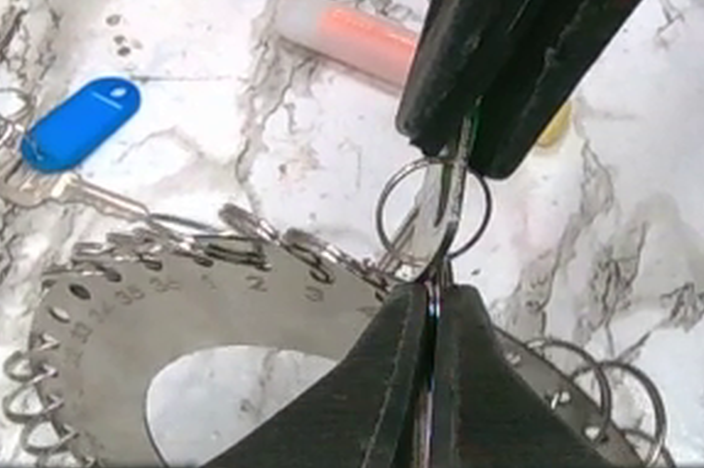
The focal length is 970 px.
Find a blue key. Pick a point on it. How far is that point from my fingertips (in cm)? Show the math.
Where the fingertips would meet: at (438, 307), depth ≈ 14.9 cm
Blue key: at (99, 106), depth ≈ 34.4 cm
Forward = object depth - fingertip depth = 34.4 - 14.9 = 19.5 cm
Right of the fingertips ≈ -13.0 cm
Down from the fingertips ≈ -4.7 cm
Straight-line distance = √(forward² + right² + down²) = √(19.5² + (-13.0)² + (-4.7)²) = 23.9 cm
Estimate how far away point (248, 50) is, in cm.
37.3
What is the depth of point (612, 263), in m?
0.33
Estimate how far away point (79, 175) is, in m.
0.33
